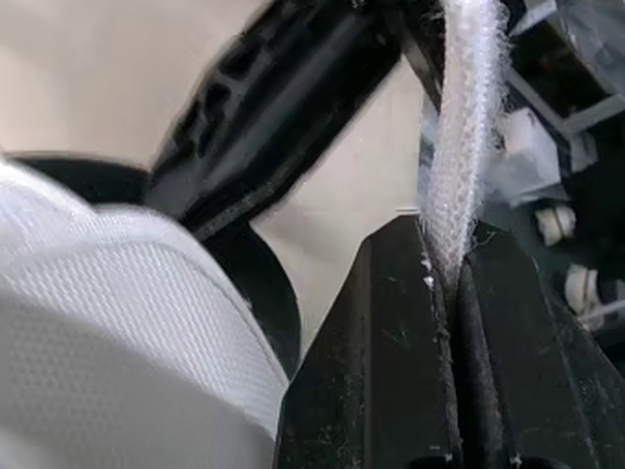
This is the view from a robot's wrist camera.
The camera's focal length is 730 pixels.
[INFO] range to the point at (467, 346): 0.071m
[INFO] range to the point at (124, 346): 0.100m
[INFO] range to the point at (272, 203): 0.157m
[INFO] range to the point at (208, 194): 0.149m
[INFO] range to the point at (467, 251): 0.079m
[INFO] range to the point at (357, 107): 0.161m
